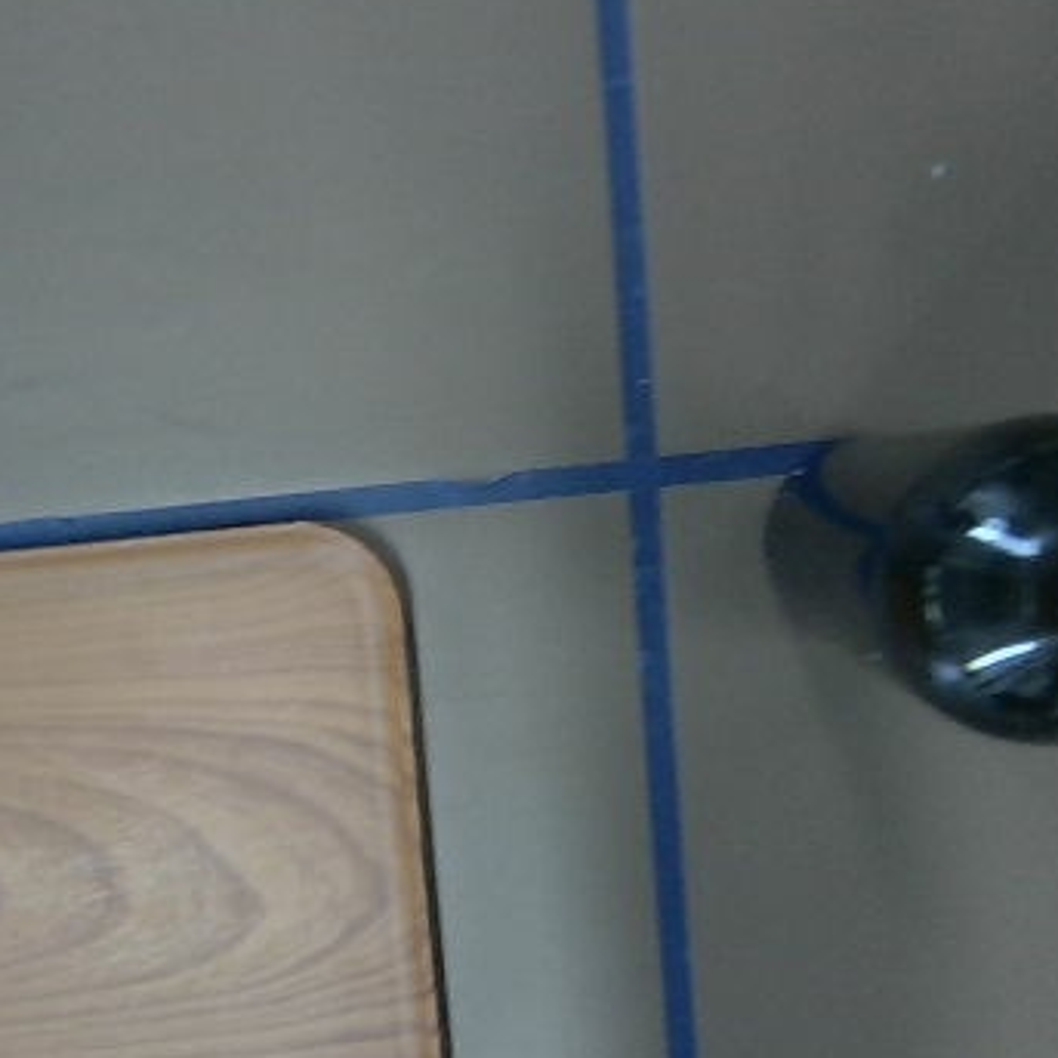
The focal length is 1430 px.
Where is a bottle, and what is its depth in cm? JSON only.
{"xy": [1044, 575], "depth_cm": 29.0}
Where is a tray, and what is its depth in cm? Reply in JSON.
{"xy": [44, 837], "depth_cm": 49.3}
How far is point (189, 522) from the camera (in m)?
0.478
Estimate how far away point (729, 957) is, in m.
0.479
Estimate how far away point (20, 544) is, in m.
0.484
